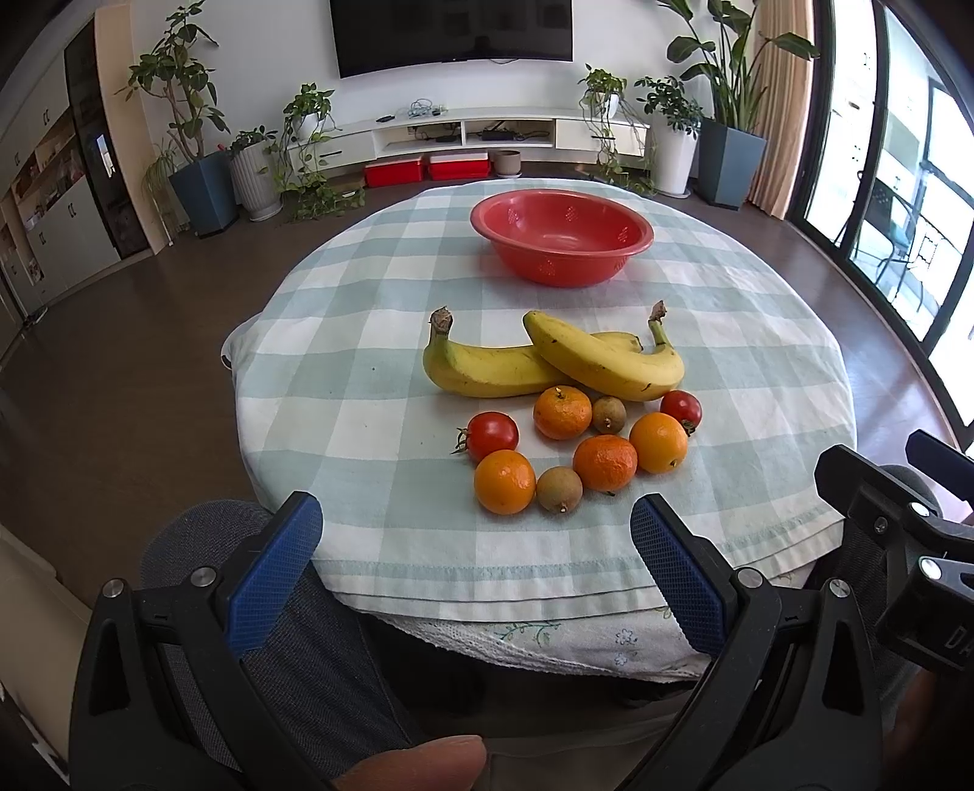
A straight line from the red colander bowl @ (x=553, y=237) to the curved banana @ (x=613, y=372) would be 279mm long.
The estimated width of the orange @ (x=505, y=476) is 34mm.
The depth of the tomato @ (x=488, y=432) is 225mm.
